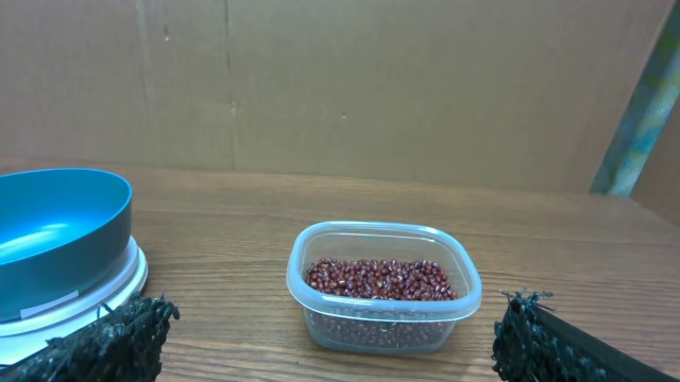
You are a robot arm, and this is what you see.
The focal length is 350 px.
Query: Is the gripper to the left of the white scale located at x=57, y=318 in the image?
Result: no
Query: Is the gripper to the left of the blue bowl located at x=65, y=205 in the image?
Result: no
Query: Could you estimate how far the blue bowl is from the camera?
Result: The estimated depth of the blue bowl from the camera is 354 millimetres.
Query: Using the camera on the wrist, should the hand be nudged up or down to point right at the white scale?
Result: To point straight at the white scale, the robot's hand shifts in its camera picture down.
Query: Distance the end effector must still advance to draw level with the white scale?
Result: The axial distance from the jaws to the white scale is 126 millimetres.
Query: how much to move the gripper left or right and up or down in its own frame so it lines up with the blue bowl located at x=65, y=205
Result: The sideways and vertical offset from the gripper's axis to the blue bowl located at x=65, y=205 is 284 millimetres to the left and 91 millimetres down.
